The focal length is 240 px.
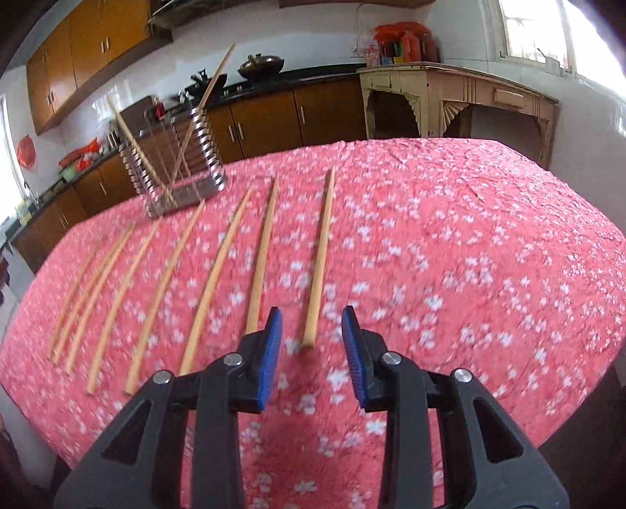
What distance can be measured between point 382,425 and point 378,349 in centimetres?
5.2

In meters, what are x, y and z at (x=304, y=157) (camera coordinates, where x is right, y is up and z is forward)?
(-0.012, 0.163, 0.379)

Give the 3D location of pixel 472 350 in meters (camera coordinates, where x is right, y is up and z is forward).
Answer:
(0.097, -0.058, 0.114)

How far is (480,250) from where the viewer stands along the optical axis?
0.170 m

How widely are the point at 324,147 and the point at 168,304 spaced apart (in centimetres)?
37.3

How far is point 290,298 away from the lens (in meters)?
0.167

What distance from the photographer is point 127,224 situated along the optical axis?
32.5 cm

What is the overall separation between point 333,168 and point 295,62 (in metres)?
1.739

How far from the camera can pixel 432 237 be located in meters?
0.191

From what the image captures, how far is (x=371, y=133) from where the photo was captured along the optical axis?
4.113 ft

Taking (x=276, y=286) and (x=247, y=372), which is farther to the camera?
(x=276, y=286)

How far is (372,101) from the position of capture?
110.5 cm

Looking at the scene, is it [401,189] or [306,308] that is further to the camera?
[401,189]

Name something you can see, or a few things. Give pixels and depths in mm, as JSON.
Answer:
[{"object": "pale wooden side table", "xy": [458, 98], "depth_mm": 533}, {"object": "holder", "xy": [176, 165], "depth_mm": 282}]

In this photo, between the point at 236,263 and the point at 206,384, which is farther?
the point at 236,263

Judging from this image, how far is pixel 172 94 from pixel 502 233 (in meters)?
2.191

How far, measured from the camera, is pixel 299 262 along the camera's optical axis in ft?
0.633

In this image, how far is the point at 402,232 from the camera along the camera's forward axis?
202 millimetres
